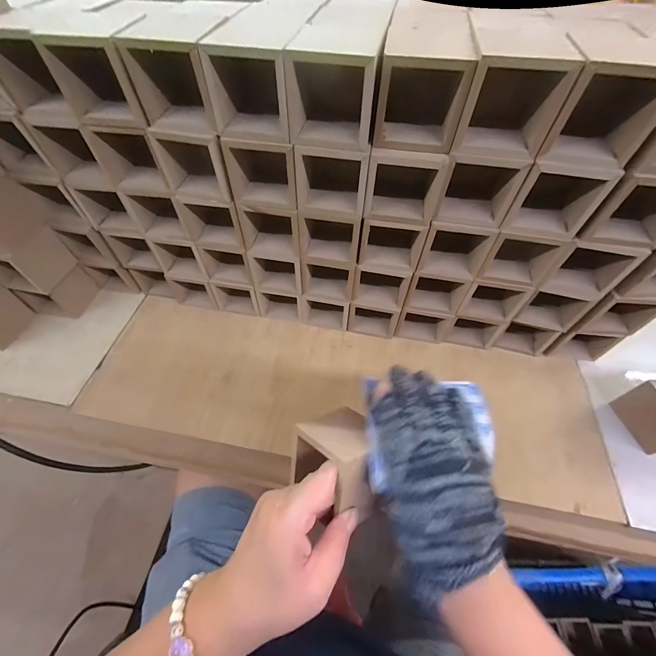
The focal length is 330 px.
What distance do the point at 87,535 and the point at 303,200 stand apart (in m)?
0.629

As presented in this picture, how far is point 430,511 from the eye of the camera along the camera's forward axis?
211mm

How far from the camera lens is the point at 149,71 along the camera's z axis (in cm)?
24.7

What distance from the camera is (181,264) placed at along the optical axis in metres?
0.431

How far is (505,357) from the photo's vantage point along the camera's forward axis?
1.404ft

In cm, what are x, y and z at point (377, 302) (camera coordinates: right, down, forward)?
(6.2, -3.3, 41.0)

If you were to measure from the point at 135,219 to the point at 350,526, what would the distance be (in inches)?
14.38

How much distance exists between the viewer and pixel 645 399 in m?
0.351

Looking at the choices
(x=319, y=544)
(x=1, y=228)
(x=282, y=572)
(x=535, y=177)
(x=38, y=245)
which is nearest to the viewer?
(x=282, y=572)

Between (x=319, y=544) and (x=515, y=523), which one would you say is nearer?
(x=319, y=544)

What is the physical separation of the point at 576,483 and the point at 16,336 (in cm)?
69.5

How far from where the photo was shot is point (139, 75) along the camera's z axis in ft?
0.801

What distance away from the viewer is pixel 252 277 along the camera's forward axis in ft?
1.282

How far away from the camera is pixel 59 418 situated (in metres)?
0.377

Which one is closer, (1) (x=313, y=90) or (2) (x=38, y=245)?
(1) (x=313, y=90)

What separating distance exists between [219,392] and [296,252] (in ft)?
0.617

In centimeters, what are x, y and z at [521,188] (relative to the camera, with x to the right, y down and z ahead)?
(15.6, -11.3, 26.2)

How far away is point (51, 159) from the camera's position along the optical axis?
31.5 centimetres

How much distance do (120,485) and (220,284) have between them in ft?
1.424

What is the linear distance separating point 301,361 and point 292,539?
0.770 ft

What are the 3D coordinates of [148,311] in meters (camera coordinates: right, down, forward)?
(-0.256, -0.024, 0.461)

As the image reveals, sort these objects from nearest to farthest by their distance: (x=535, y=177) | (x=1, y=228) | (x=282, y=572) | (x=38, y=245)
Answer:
(x=282, y=572) < (x=535, y=177) < (x=1, y=228) < (x=38, y=245)

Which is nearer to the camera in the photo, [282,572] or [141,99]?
[282,572]
